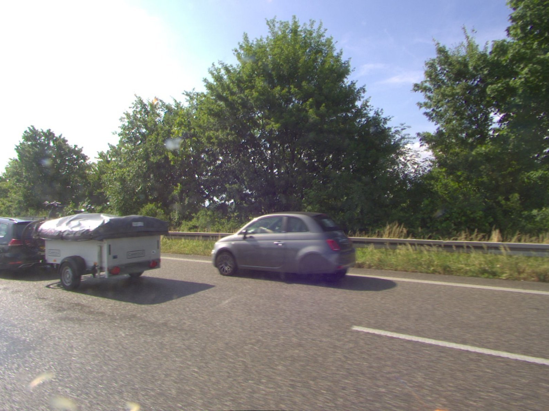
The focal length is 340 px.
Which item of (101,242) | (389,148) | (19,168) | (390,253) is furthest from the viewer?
(19,168)

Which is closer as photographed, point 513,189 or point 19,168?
point 513,189

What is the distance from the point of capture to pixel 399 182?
14.2 metres

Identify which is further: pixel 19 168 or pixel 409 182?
pixel 19 168

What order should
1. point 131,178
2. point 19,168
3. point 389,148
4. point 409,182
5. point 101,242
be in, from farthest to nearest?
point 19,168 > point 131,178 > point 389,148 > point 409,182 > point 101,242

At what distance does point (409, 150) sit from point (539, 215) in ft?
15.0

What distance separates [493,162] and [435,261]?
4757mm

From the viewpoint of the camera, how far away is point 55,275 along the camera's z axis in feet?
26.1

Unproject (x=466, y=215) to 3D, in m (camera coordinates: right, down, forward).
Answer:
(6.39, 0.33, 11.67)

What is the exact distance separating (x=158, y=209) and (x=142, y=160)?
362 cm

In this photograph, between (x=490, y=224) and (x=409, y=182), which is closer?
(x=490, y=224)

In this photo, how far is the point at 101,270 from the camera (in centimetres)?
639

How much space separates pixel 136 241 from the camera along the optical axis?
6.36m

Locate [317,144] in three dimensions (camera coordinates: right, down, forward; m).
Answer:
(1.85, -2.52, 14.72)

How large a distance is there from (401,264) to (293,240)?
353cm

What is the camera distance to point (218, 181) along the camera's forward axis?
1793cm

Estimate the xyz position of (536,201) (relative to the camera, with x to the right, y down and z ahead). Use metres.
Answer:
(8.32, -0.13, 11.25)

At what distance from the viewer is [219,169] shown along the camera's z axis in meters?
22.6

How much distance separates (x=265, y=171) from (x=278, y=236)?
1023 centimetres

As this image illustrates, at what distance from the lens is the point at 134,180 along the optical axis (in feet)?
69.2

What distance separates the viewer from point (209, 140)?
16.0 m

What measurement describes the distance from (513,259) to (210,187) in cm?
1676

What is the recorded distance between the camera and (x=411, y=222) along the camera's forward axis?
12682 mm
